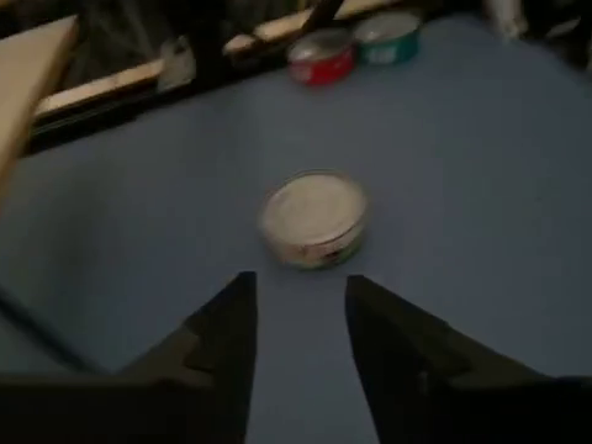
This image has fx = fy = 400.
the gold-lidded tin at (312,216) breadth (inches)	3.3
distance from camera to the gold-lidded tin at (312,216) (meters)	0.321
